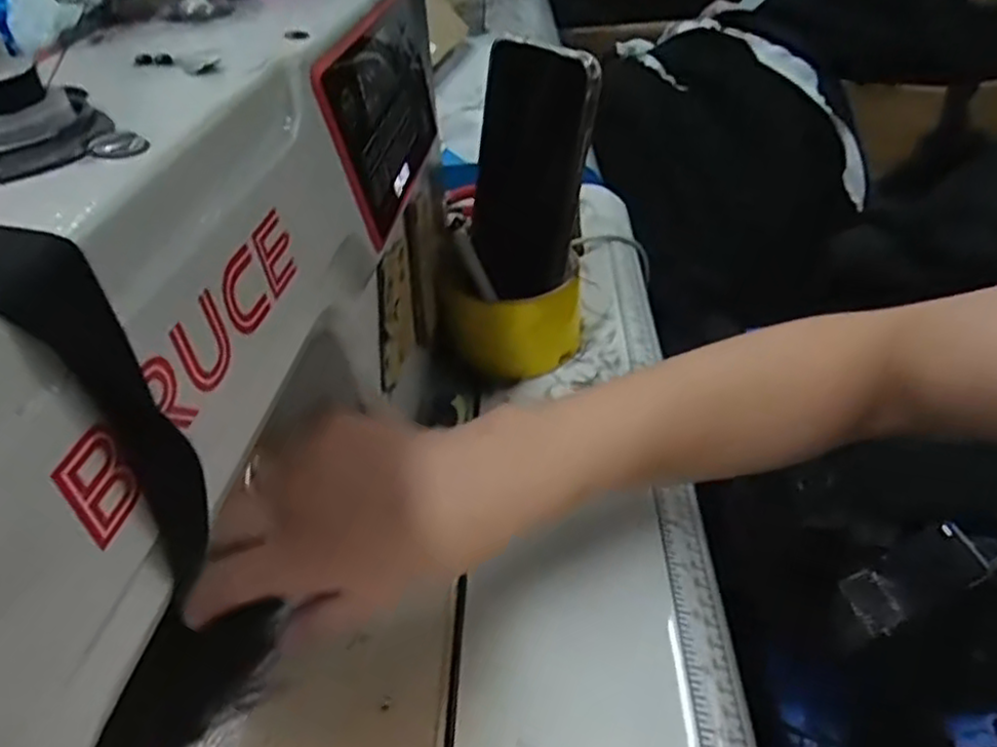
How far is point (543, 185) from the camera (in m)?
0.41
